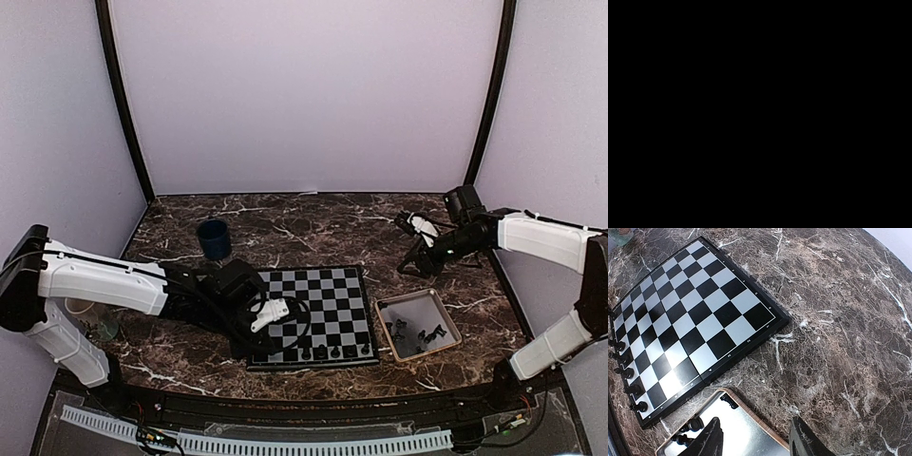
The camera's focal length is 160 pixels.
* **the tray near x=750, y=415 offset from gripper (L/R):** 0.007m left
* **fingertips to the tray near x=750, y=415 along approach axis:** 0.067m
